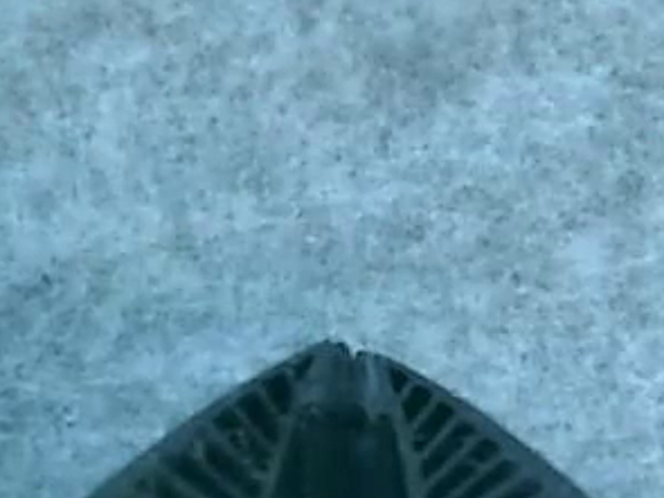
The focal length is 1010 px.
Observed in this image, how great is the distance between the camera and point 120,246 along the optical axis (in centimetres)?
14.1

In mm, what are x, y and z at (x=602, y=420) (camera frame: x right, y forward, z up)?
(35, 133, -22)

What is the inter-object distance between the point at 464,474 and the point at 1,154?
8.0cm

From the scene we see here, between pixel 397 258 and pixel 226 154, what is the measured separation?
1.08 inches

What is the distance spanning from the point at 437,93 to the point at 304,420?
0.167 feet

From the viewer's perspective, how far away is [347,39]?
0.140 meters

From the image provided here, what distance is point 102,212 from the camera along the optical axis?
14.2cm

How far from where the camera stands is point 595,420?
13.3 centimetres

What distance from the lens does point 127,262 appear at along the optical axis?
0.462 feet

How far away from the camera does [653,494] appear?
131mm

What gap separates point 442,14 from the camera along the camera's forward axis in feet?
0.455

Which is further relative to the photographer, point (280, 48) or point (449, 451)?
point (280, 48)

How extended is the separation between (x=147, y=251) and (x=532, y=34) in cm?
6.0

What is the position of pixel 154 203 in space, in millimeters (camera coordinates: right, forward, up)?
(-24, 141, 6)

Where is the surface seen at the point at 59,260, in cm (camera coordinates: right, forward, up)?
(-3.7, 14.2, -0.1)

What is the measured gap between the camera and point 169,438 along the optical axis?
10.9 cm

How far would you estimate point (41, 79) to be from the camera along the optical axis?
0.145m

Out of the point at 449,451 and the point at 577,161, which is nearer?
the point at 449,451

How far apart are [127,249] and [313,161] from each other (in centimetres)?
2.8
